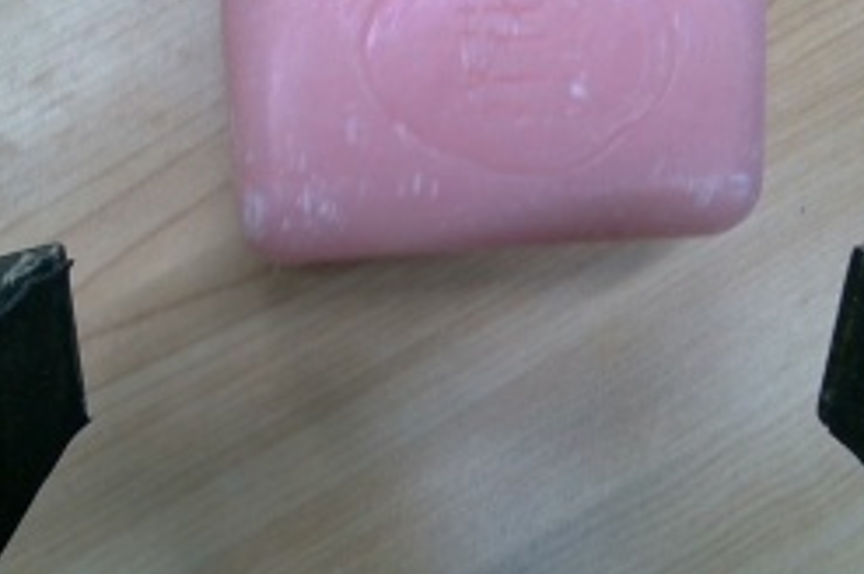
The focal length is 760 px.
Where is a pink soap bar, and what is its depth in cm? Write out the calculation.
Pixel: (491, 22)
Endpoints: (230, 70), (764, 38)
Size in the image = √((764 − 230)² + (70 − 38)²) = 535 px
Real size ≈ 7.2 cm
Depth = focal length × real size ÷ size in the image = 760 × 7.2 ÷ 535 = 10.2 cm
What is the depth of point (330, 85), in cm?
9.5
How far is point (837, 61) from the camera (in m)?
0.14
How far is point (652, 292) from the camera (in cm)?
13.6
